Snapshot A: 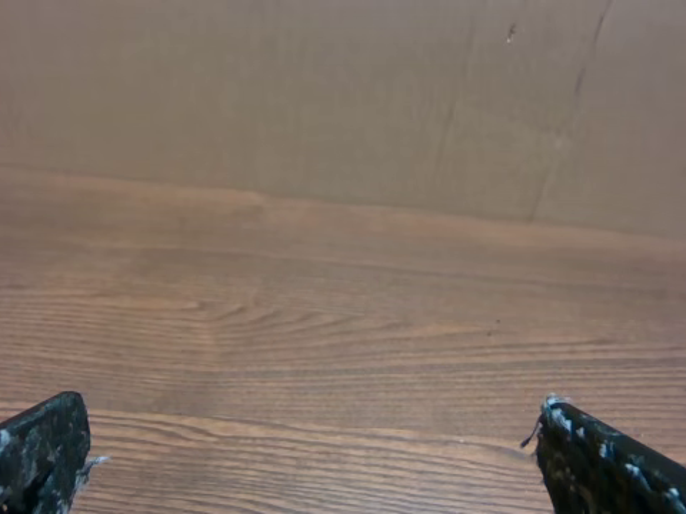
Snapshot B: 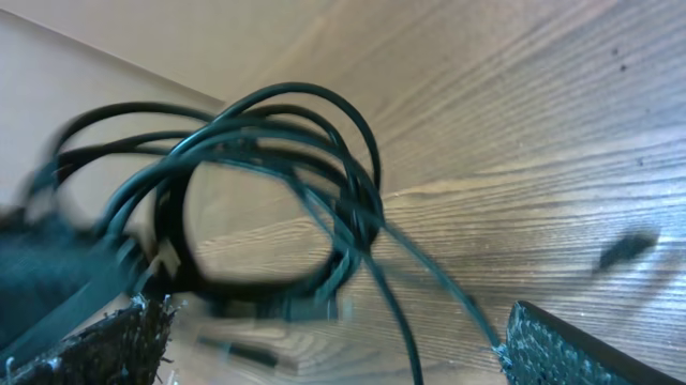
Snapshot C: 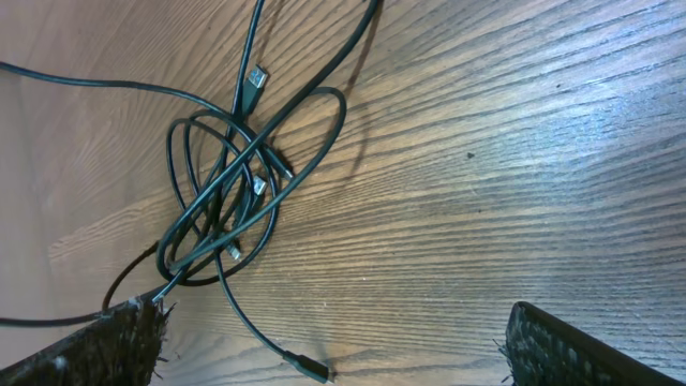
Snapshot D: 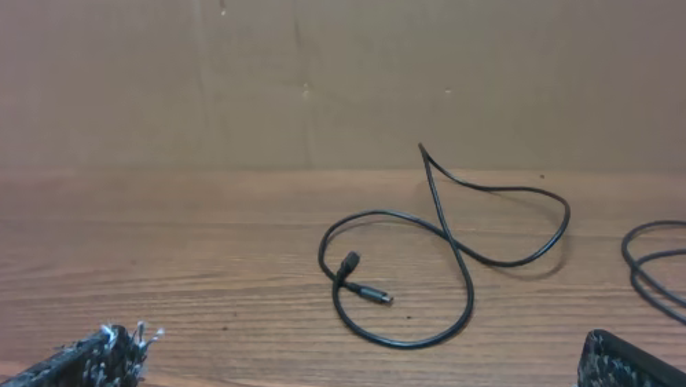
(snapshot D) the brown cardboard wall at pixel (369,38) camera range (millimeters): 567
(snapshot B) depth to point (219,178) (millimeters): 851
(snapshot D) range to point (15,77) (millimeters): 682
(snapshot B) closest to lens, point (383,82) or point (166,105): point (383,82)
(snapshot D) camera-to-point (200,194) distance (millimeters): 605
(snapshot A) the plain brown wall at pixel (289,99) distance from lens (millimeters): 565
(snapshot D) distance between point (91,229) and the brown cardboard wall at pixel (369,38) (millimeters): 410
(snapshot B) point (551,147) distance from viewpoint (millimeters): 265
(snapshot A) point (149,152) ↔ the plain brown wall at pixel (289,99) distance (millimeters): 194
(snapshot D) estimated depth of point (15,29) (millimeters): 650
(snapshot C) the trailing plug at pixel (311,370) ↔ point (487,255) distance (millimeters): 158
